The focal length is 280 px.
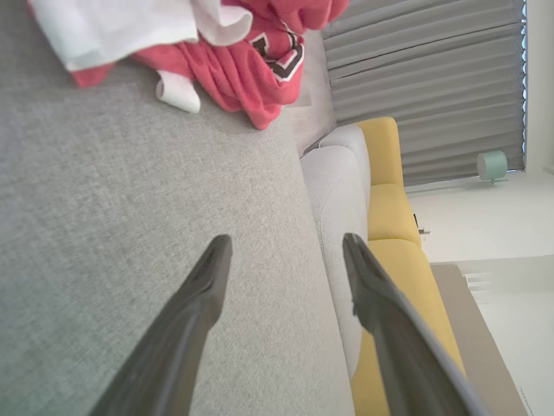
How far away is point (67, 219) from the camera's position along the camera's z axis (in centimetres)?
10.1

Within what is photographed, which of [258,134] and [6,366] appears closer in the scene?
[6,366]

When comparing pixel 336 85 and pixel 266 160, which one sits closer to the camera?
pixel 266 160

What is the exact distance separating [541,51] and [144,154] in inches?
160.96

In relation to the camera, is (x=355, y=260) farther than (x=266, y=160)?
No

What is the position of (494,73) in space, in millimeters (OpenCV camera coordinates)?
(2335, -1455, 2931)

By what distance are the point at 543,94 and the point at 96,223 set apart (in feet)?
13.618

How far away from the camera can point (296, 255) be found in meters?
0.293

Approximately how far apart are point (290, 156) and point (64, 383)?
0.958 feet

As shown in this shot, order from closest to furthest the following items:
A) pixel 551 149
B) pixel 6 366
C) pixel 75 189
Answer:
pixel 6 366 → pixel 75 189 → pixel 551 149

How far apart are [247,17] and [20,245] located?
13.0 cm

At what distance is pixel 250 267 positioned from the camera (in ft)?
0.663

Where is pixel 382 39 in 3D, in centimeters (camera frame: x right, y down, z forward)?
(117.2, -186.3, 311.4)

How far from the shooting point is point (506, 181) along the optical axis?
114.60 inches

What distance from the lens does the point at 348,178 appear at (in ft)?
3.629

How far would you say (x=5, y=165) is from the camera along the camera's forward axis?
87 millimetres

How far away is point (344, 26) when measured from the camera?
3.162 meters

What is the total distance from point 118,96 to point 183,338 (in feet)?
0.361

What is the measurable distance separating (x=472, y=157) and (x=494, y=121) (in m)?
0.433

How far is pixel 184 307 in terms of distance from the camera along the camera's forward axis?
0.236 feet

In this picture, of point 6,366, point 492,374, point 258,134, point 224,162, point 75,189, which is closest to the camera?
point 6,366

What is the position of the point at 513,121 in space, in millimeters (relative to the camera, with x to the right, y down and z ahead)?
(2648, -970, 3024)

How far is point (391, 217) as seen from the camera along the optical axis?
1957 mm
